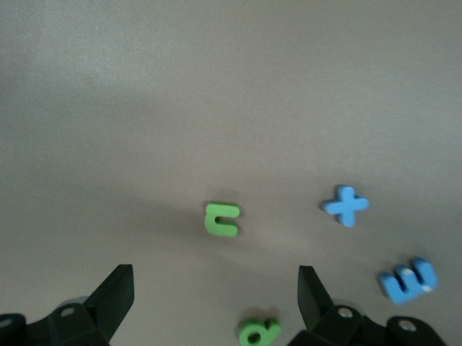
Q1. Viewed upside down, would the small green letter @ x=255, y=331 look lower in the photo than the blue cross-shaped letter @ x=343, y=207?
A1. No

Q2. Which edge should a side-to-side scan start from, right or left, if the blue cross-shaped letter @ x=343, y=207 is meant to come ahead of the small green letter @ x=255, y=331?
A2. Right

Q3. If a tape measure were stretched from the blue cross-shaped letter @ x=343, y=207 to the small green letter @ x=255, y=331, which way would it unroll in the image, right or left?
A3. Left

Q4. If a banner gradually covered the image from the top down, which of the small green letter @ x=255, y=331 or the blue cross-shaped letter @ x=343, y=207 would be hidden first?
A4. The blue cross-shaped letter

